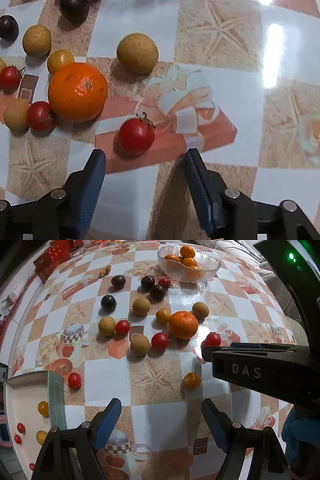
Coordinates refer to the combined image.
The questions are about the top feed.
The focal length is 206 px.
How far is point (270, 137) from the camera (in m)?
0.12
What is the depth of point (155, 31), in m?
0.14
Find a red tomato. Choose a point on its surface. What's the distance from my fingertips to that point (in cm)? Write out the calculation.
Where the fingertips would meet: at (146, 159), depth ~ 12.9 cm
Red tomato: at (136, 134), depth ~ 11.6 cm
Ahead = object depth - fingertip depth = 11.6 - 12.9 = -1.3 cm
Right of the fingertips ~ -0.6 cm
Down from the fingertips ~ -1.8 cm
Straight-line distance = sqrt(ahead**2 + right**2 + down**2) = sqrt((-1.3)**2 + (-0.6)**2 + (-1.8)**2) = 2.3 cm
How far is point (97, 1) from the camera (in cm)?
15.9
